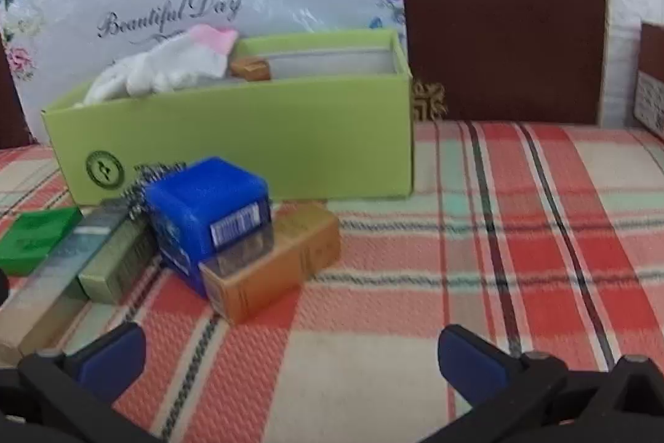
Q: I need to know whether the brown box at pixel (x=269, y=262) is narrow enough for fingers that open to 7 cm. Is it?
[A] No [B] Yes
A: B
Q: The location of the blue box at pixel (x=212, y=203): how do I move the brown box at pixel (x=269, y=262) there, using the camera's left/right, up/down and forward/back?
[A] left by 2.9 cm, down by 3.0 cm and back by 0.2 cm [B] left by 2.9 cm, up by 3.0 cm and back by 0.2 cm [C] right by 2.9 cm, up by 3.0 cm and back by 0.2 cm [D] right by 2.9 cm, down by 3.0 cm and back by 0.2 cm
A: B
